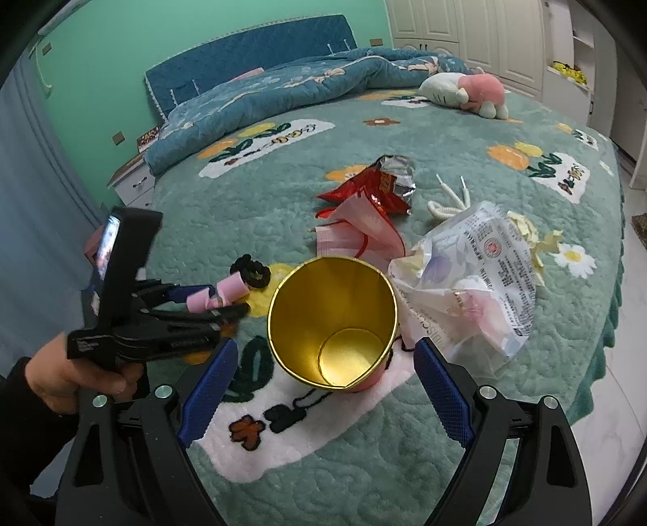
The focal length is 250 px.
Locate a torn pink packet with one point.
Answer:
(364,226)

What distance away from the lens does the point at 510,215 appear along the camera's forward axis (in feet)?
0.547

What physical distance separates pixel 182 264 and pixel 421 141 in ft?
1.543

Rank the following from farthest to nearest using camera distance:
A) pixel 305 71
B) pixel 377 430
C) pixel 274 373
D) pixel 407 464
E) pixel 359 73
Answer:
pixel 305 71 > pixel 359 73 > pixel 274 373 > pixel 377 430 > pixel 407 464

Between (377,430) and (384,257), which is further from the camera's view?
(384,257)

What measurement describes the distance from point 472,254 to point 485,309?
43 mm

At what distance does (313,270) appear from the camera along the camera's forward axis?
147mm

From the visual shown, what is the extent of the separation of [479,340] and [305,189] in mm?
307

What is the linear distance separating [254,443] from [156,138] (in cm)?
202.2

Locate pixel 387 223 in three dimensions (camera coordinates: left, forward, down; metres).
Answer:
(-0.053, 0.197, -0.042)

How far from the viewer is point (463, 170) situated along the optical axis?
12.28 inches

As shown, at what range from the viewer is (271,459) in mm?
143

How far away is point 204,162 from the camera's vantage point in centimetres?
56.6

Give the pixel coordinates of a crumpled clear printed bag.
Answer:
(477,283)

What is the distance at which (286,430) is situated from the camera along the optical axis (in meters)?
0.157

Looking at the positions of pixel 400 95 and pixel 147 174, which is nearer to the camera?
pixel 400 95

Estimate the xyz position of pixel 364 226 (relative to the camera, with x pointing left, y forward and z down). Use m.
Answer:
(-0.038, 0.227, -0.045)

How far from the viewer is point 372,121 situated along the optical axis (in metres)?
0.524

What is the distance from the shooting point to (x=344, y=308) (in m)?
0.163

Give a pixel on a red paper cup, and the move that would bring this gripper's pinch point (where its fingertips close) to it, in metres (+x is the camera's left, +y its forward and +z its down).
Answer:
(335, 319), offset (-0.007, 0.039, -0.006)

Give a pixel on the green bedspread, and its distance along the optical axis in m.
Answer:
(282, 211), 0.332 m

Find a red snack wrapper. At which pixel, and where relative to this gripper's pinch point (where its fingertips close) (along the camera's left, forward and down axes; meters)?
(375, 182), offset (-0.058, 0.134, -0.140)
